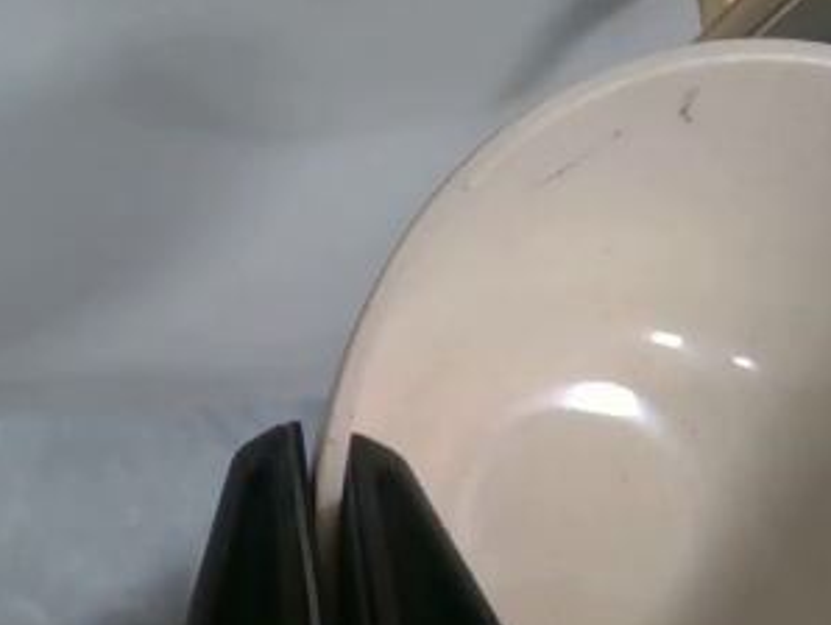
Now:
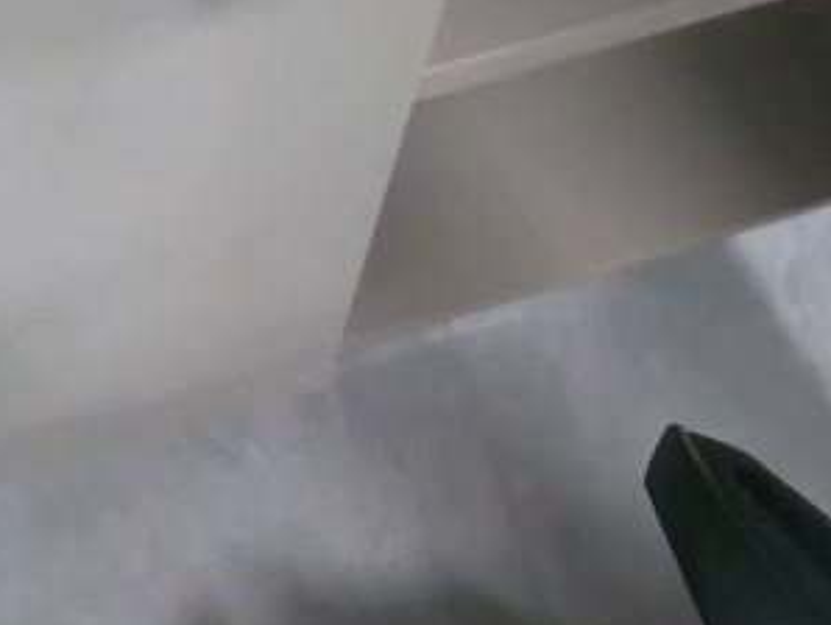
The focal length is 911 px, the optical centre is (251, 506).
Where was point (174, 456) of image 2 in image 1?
[183, 426]
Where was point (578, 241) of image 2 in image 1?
hidden
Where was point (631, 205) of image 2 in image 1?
hidden
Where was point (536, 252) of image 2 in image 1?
hidden
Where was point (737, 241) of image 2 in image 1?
hidden
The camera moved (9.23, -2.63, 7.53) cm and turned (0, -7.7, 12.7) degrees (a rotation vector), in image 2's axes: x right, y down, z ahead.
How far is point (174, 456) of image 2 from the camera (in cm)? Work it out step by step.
Match in image 1: (183, 426)
Lens distortion: small
Without the rotation = (183, 426) rotated by (0, 7.7, -12.7) degrees = (289, 430)
Shift in x = 289 − 174 = 115 px
Pixels from centre = 289 − 251 = 38 px
Depth = (focal length × move right − pixels from centre × move ahead) / shift = (911 × 9.23 − 38 × 7.53) / 115 = (8408.53 − 286.14) / 115 = 8122.39 / 115 = 70.6 cm
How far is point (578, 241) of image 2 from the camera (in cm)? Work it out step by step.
Match in image 1: hidden, so can't triangulate
Depth by eye ≈ 63.4 cm
